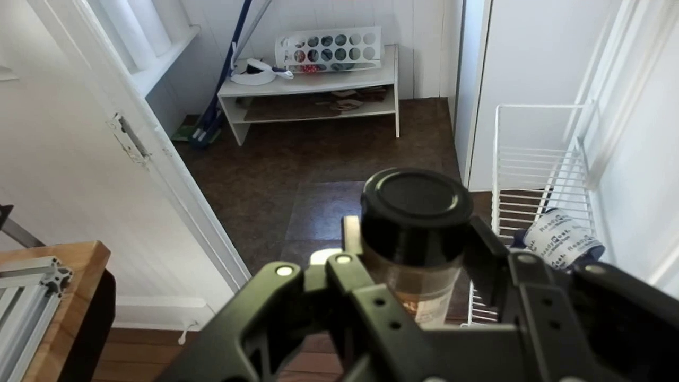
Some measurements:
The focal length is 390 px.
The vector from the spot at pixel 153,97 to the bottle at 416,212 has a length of 1919mm.
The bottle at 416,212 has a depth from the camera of 142mm.
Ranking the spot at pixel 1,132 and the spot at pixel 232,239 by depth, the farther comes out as the spot at pixel 232,239.
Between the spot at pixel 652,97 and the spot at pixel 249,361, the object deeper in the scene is the spot at pixel 652,97.
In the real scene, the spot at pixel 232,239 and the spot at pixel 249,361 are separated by 1413mm, point to point.
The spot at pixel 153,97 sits 1782mm from the camera.
